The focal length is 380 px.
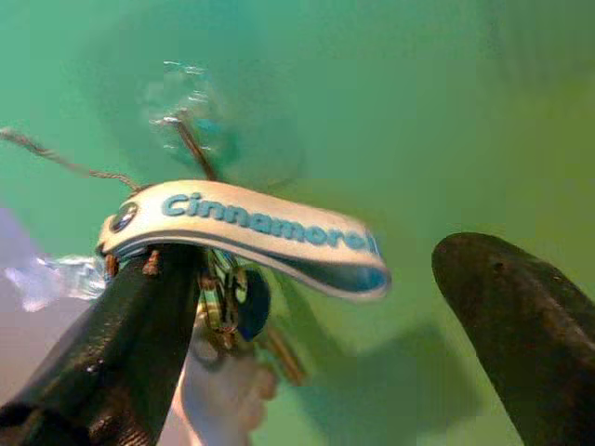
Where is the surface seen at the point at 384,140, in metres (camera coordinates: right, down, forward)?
(0.021, -0.019, 0.093)

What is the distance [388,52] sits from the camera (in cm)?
8.3

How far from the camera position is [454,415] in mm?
123

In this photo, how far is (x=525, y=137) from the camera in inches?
3.34

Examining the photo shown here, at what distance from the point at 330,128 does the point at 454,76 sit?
30 millimetres

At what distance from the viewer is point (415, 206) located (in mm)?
97

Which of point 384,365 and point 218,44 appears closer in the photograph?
point 218,44

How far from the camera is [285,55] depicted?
0.087 m

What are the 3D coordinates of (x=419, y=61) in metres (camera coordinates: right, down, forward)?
(0.027, -0.034, 0.082)

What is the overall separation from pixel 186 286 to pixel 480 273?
66 millimetres

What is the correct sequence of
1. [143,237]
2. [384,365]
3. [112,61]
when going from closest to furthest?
[143,237], [112,61], [384,365]

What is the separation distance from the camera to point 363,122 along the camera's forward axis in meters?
0.092

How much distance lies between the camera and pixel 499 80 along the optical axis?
8.0 cm

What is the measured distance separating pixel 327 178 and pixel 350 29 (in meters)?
0.036

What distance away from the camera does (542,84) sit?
78 millimetres

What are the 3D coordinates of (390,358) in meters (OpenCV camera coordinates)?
(0.030, 0.046, 0.124)

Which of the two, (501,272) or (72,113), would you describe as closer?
(501,272)

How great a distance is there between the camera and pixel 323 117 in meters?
0.093

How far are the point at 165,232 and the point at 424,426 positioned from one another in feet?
0.385

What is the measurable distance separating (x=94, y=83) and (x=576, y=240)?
0.127m

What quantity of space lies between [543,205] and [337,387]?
0.095 m

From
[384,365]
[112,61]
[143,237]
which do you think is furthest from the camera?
[384,365]

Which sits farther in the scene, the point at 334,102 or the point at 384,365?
the point at 384,365
